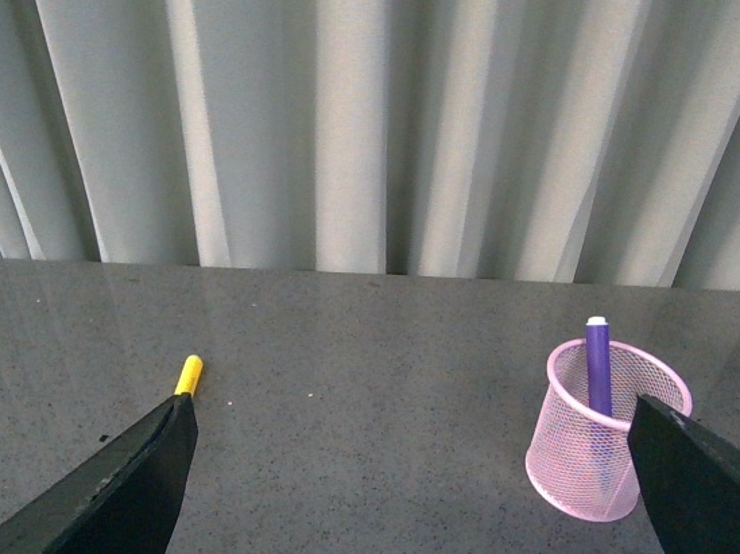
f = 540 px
To line the gripper up with the pink cup seen at (x=569, y=467), it should move 5.3 inches to the right and 8.1 inches down.
The left/right displacement of the purple pen seen at (x=596, y=370) relative to the tool tip is 6.1 inches to the right.
Counting only the direction the gripper points, the pink cup seen at (x=569, y=467) is ahead of the jaw tips by 7.1 inches.
